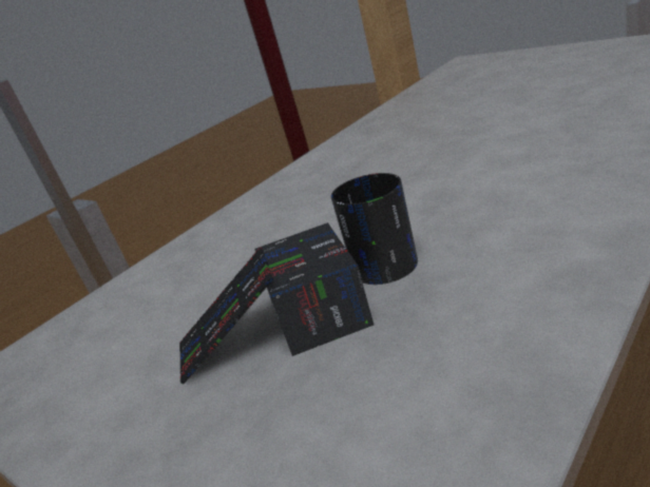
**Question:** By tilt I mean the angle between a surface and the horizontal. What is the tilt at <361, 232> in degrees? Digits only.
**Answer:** 89

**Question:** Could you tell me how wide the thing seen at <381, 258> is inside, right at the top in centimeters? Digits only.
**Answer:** 9

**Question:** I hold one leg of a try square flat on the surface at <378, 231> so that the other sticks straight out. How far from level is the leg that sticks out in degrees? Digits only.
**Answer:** 0

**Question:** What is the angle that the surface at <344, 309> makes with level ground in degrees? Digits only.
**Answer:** 90

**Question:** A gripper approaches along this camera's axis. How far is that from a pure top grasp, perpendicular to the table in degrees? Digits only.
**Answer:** 64

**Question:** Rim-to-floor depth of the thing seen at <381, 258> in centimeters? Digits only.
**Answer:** 11

